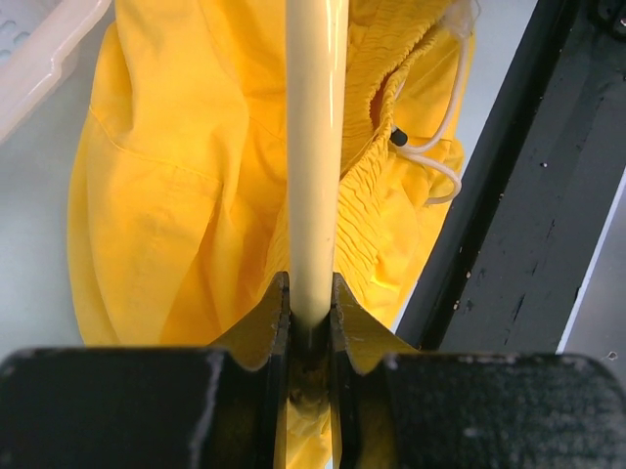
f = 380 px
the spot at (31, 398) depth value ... 3 cm
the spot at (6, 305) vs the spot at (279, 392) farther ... The spot at (6, 305)
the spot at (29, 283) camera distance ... 24 cm
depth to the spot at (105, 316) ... 21 cm
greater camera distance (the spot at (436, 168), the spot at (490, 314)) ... The spot at (490, 314)
